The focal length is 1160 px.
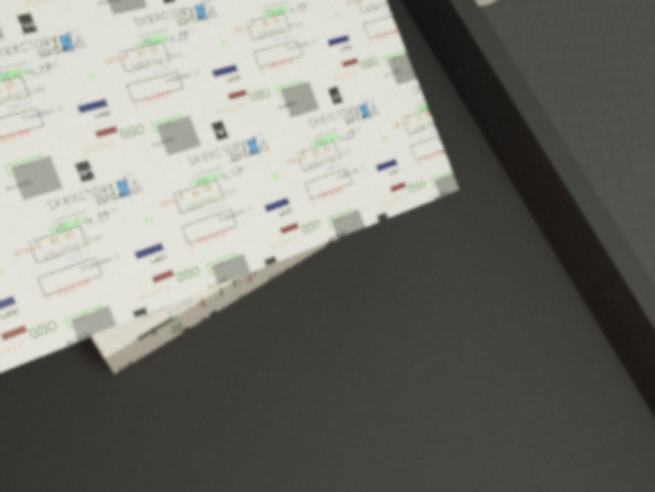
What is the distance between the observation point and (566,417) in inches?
25.76

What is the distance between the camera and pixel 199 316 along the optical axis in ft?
2.16

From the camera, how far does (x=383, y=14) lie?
23.83 inches

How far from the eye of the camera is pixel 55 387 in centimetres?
65.5

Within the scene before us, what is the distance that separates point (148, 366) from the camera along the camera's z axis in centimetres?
65.9

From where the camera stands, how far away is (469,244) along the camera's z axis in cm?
68.7

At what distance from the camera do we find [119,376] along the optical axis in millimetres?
657

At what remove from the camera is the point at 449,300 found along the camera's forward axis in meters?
0.68
